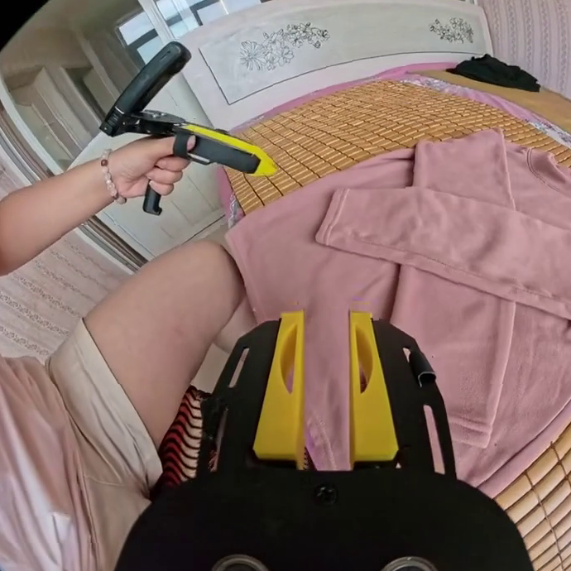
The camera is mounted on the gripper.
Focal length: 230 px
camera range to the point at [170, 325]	12.0 in
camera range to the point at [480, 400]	5.3 in
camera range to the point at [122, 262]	51.3 in
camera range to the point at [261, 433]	2.4 in
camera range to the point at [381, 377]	2.9 in
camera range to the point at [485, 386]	5.4 in
